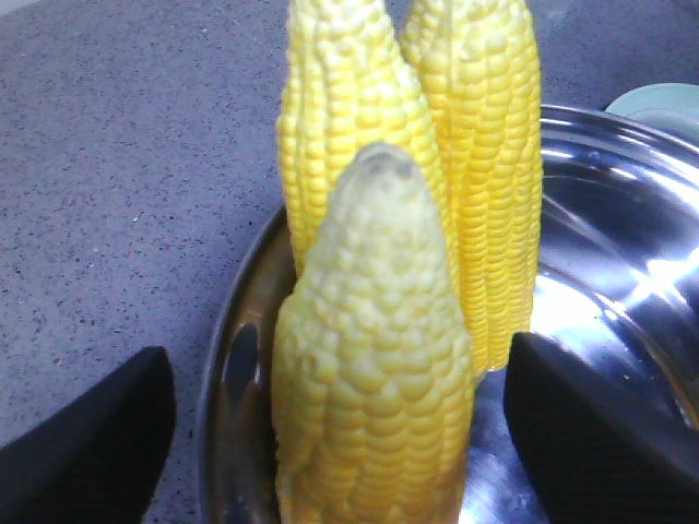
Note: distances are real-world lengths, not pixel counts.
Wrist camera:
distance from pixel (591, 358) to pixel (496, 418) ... 5.5 cm
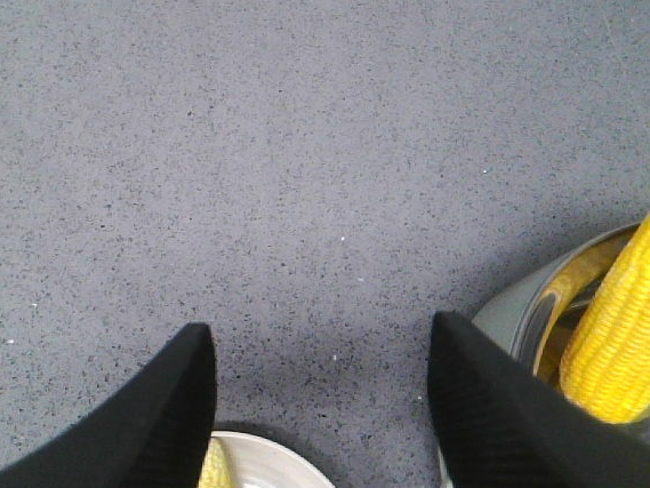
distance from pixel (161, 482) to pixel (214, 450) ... 28.1 cm
